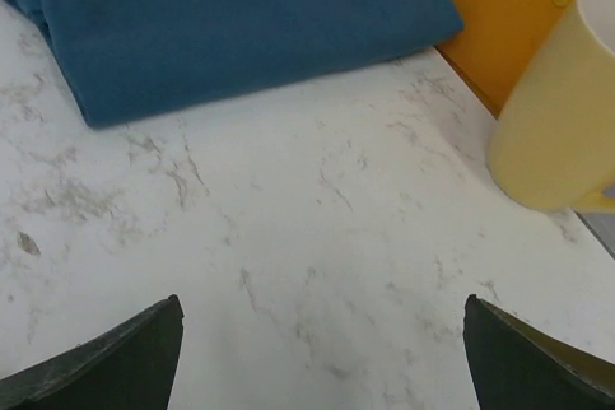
To reach the cloth at (157, 23), the hand has to go left.
The forward distance from the fingertips along the gripper's axis to the cloth at (157, 23) is 171 mm.
